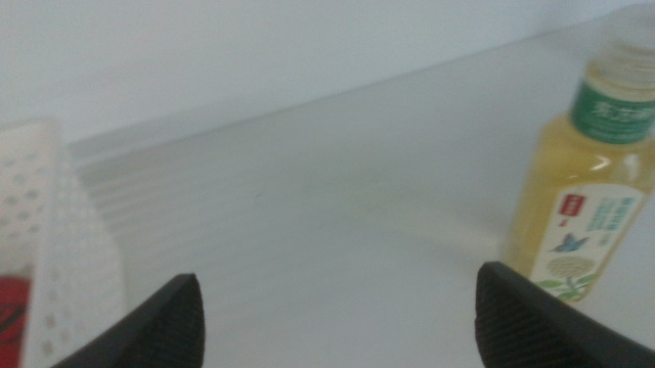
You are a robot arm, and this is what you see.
Q: Would turning the camera right reduce the error in centring the tea bottle seen at (594, 194)?
A: yes
Q: Sorting the image centre and the tea bottle seen at (594, 194) by x descending, which comes first, the centre or the object?
A: the object
Q: If the gripper swept sideways toward the dustbin seen at (51, 235), which of its sides, right or left, would the gripper reach last, as seen from the camera?
A: left
Q: If you stood where the camera is, facing the same way, which way, left or right, would you turn your head to look straight at the dustbin seen at (51, 235)?
A: left
